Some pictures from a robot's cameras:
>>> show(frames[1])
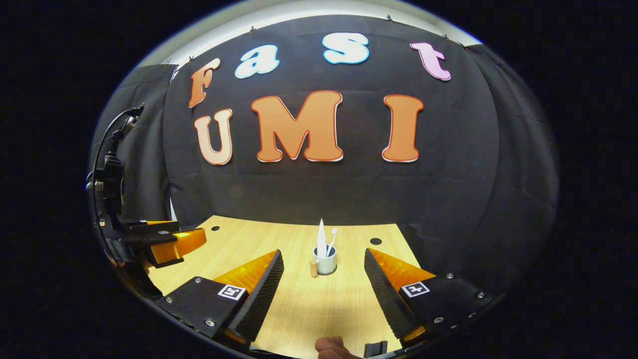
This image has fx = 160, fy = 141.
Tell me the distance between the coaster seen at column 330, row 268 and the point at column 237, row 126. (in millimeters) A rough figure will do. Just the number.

779

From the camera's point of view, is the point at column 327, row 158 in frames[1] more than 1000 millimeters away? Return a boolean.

False

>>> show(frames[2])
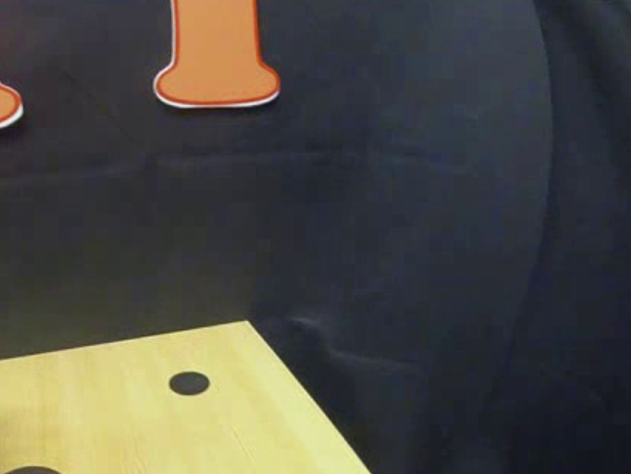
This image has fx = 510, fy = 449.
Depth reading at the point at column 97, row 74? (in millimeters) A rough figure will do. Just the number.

547

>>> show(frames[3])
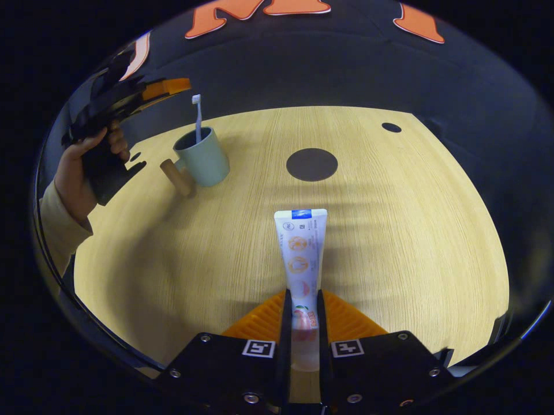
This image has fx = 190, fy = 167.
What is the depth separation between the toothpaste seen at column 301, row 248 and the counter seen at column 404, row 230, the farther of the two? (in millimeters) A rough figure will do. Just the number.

109

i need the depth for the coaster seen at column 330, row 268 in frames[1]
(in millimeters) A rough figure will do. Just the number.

486

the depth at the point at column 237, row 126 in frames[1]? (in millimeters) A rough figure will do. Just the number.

630

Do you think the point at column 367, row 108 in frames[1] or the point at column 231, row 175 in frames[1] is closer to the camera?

point at column 367, row 108 in frames[1]

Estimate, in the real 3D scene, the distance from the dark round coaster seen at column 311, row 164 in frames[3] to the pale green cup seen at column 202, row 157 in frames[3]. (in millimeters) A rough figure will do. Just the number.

195

